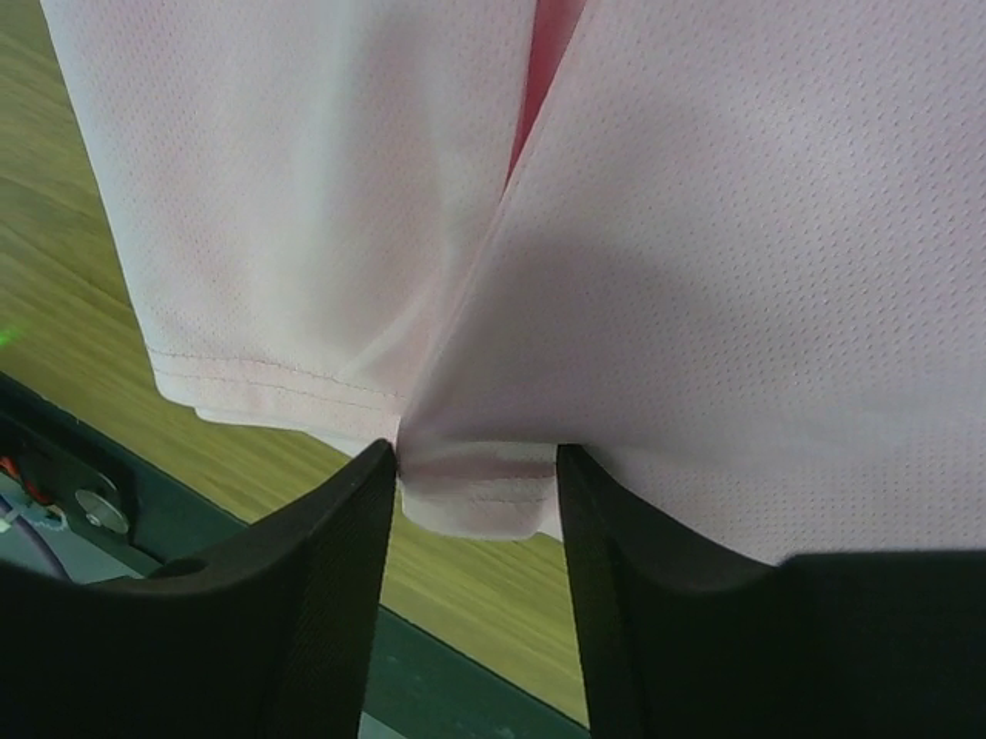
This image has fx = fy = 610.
**I need the distance from the fingertips to the pink shirt at column 741, row 276. Answer in a sentence.**
The pink shirt at column 741, row 276 sits 3.0 in from the gripper's fingertips.

